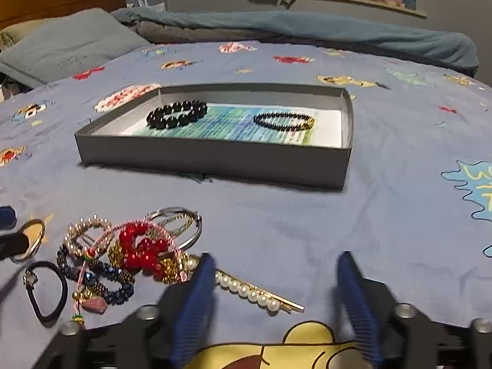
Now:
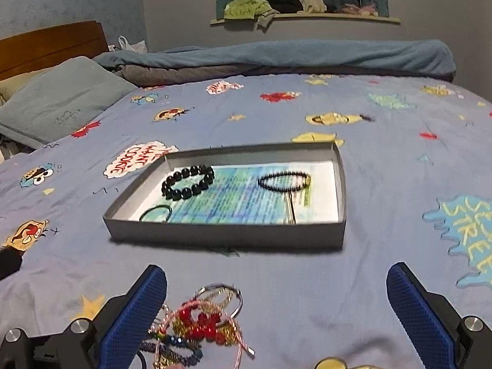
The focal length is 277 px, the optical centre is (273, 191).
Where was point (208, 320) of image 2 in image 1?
[150, 246]
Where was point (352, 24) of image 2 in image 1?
[378, 11]
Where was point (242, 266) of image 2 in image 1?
[213, 193]
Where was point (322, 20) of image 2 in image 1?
[347, 3]
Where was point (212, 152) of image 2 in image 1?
[209, 89]
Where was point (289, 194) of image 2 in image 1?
[287, 132]
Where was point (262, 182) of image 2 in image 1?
[258, 119]
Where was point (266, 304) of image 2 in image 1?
[232, 237]
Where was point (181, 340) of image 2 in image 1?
[113, 269]
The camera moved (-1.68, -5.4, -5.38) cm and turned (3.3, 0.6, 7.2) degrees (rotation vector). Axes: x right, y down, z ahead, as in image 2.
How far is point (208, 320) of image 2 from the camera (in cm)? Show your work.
Same point in image 1: (150, 246)
Lens distortion: too large to triangulate
Depth by eye ≈ 20.3 cm
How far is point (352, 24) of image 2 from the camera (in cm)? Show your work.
Same point in image 1: (378, 11)
Lens distortion: too large to triangulate
Depth by eye ≈ 195.3 cm
